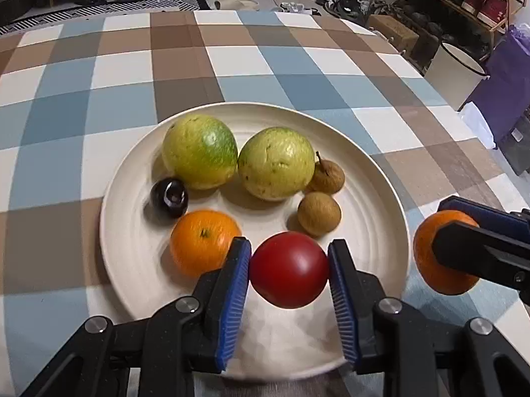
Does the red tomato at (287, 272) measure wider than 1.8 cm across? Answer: Yep
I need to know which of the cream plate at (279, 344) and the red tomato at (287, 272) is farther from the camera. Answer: The cream plate
